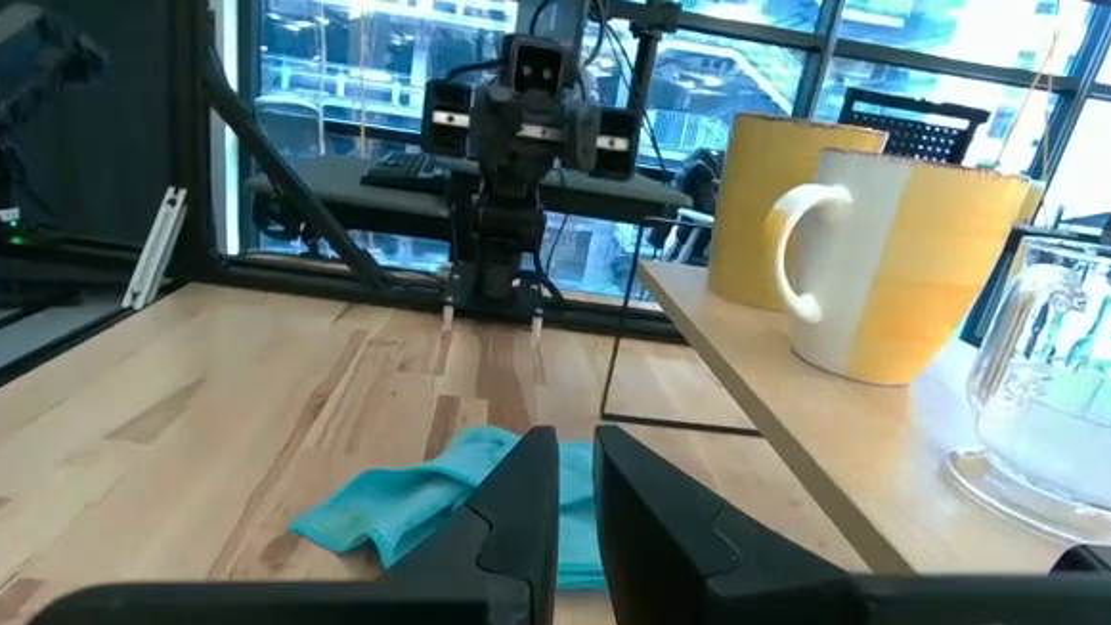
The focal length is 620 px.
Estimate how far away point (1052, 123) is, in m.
3.77
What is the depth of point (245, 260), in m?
0.80
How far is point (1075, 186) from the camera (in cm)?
386.9
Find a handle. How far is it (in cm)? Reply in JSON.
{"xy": [807, 197], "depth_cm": 27.1}
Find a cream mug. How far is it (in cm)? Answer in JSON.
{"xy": [901, 220], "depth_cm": 26.3}
